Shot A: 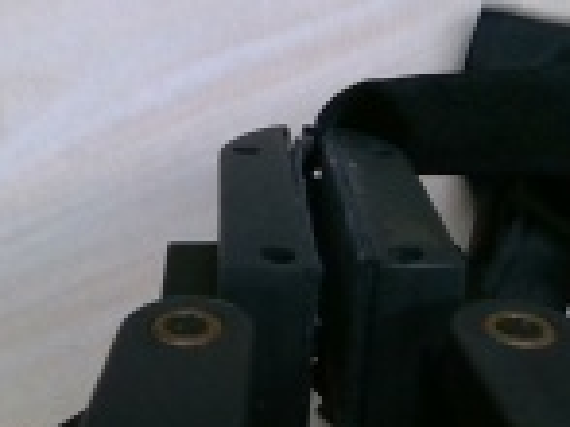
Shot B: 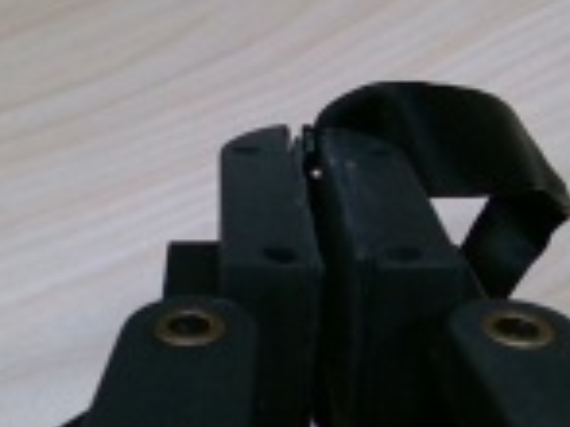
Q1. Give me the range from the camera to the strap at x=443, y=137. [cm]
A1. 12.7 cm

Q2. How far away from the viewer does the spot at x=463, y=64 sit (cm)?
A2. 31.7 cm

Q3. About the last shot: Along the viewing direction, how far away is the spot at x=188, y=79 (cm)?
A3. 31.9 cm

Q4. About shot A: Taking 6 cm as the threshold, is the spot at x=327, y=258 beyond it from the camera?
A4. yes

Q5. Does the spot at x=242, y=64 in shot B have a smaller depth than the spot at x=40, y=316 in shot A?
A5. no

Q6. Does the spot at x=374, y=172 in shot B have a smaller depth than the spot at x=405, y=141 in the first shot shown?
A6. yes

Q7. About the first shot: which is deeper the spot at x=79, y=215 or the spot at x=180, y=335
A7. the spot at x=79, y=215

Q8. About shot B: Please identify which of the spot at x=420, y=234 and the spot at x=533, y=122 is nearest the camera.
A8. the spot at x=420, y=234

